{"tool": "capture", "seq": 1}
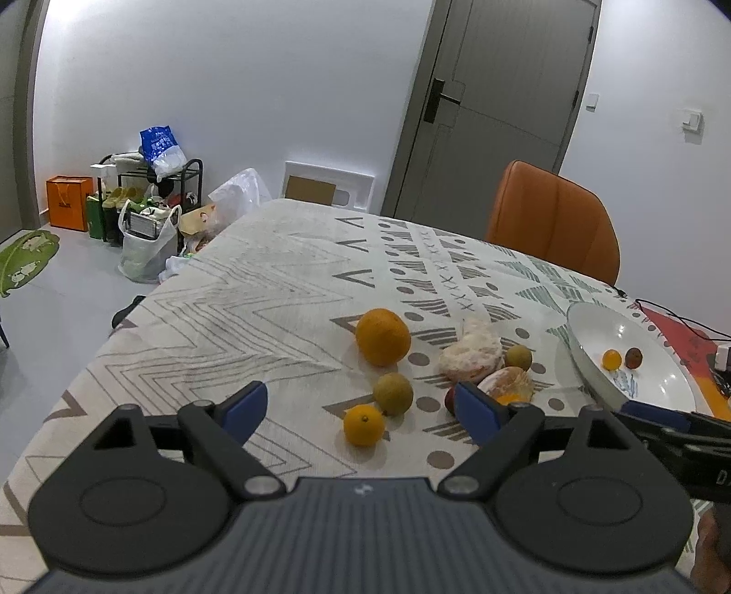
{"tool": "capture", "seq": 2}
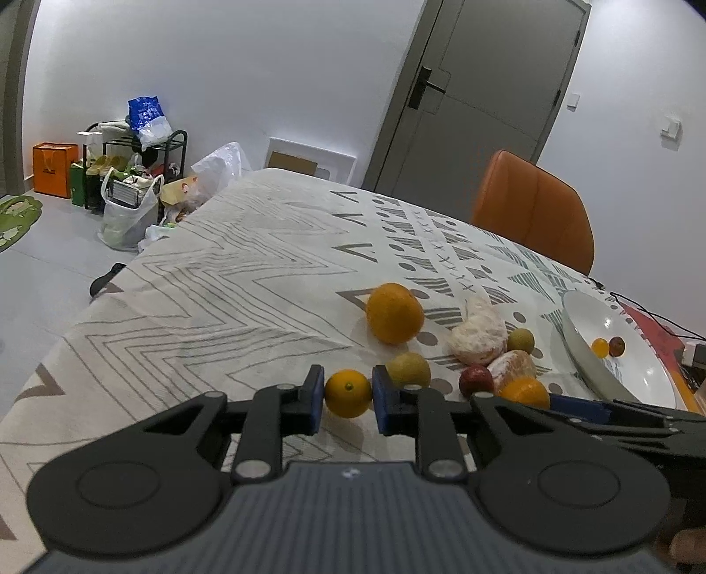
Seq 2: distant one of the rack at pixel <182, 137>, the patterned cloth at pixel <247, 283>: the rack
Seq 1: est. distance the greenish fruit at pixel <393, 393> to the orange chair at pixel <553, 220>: 0.817 meters
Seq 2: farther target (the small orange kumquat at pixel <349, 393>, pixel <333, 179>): pixel <333, 179>
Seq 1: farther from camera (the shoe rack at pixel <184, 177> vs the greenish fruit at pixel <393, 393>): the shoe rack
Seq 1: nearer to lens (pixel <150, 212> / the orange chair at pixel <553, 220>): the orange chair at pixel <553, 220>
